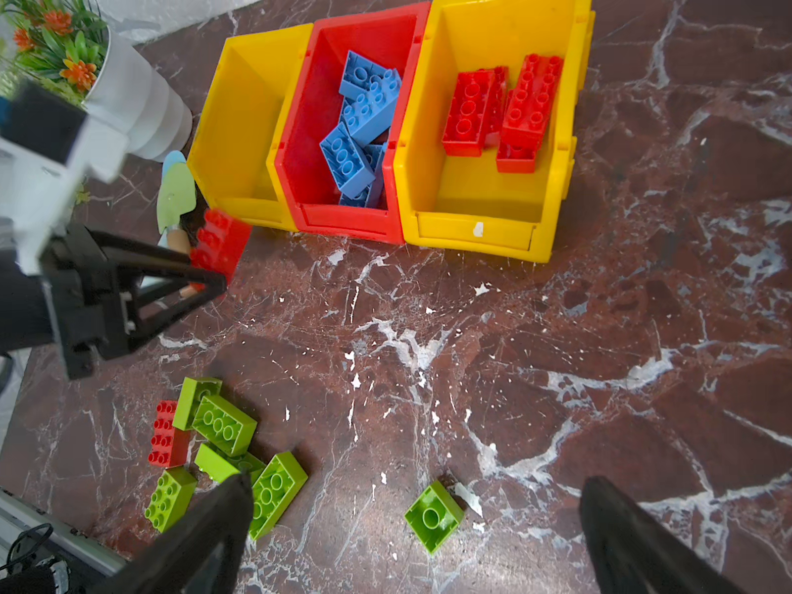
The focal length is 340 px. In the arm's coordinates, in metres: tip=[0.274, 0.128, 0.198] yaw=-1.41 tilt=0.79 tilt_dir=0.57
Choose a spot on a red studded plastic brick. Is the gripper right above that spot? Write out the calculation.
Red studded plastic brick: at (534, 93)
Where the gripper would land: (497, 424)
Error right in the picture ≈ 0.050 m
Error up in the picture ≈ 0.236 m
Picture right, in the arm's axes = (cos(yaw), sin(yaw)) = (cos(-1.41), sin(-1.41)) = (0.160, -0.987)
Picture up, in the arm's axes = (-sin(yaw), cos(yaw)) = (0.987, 0.160)
Move = error right × picture right + error up × picture up = 0.050 × (0.160, -0.987) + 0.236 × (0.987, 0.160) = (0.241, -0.012) m
New position = tip + move = (0.274, 0.128) + (0.241, -0.012) = (0.515, 0.116) m
Length of the move = √(0.241² + (-0.012)²) = 0.241 m
Lined up (within 0.02 m)? 0.241 ≥ 0.02, so no
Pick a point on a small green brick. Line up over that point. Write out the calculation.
Small green brick: at (435, 514)
Where the gripper would land: (497, 424)
Error right in the picture ≈ -0.049 m
Error up in the picture ≈ -0.062 m
Picture right, in the arm's axes = (cos(yaw), sin(yaw)) = (cos(-1.41), sin(-1.41)) = (0.160, -0.987)
Picture up, in the arm's axes = (-sin(yaw), cos(yaw)) = (0.987, 0.160)
Move = error right × picture right + error up × picture up = -0.049 × (0.160, -0.987) + (-0.062) × (0.987, 0.160) = (-0.069, 0.038) m
New position = tip + move = (0.274, 0.128) + (-0.069, 0.038) = (0.205, 0.166) m
Length of the move = √((-0.069)² + 0.038²) = 0.079 m
Lined up before the move (within 0.02 m)? 0.079 ≥ 0.02, so no
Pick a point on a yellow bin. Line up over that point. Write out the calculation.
Yellow bin: at (498, 199)
Where the gripper would land: (497, 424)
Error right in the picture ≈ 0.013 m
Error up in the picture ≈ 0.180 m
Picture right, in the arm's axes = (cos(yaw), sin(yaw)) = (cos(-1.41), sin(-1.41)) = (0.160, -0.987)
Picture up, in the arm's axes = (-sin(yaw), cos(yaw)) = (0.987, 0.160)
Move = error right × picture right + error up × picture up = 0.013 × (0.160, -0.987) + 0.180 × (0.987, 0.160) = (0.180, 0.016) m
New position = tip + move = (0.274, 0.128) + (0.180, 0.016) = (0.454, 0.144) m
Length of the move = √(0.180² + 0.016²) = 0.181 m
Lined up before the move (within 0.02 m)? 0.181 ≥ 0.02, so no
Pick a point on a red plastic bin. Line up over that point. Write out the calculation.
Red plastic bin: at (385, 35)
Where the gripper would land: (497, 424)
Error right in the picture ≈ -0.069 m
Error up in the picture ≈ 0.317 m
Picture right, in the arm's axes = (cos(yaw), sin(yaw)) = (cos(-1.41), sin(-1.41)) = (0.160, -0.987)
Picture up, in the arm's axes = (-sin(yaw), cos(yaw)) = (0.987, 0.160)
Move = error right × picture right + error up × picture up = -0.069 × (0.160, -0.987) + 0.317 × (0.987, 0.160) = (0.302, 0.119) m
New position = tip + move = (0.274, 0.128) + (0.302, 0.119) = (0.576, 0.247) m
Length of the move = √(0.302² + 0.119²) = 0.325 m
Lined up before the move (within 0.02 m)? 0.325 ≥ 0.02, so no
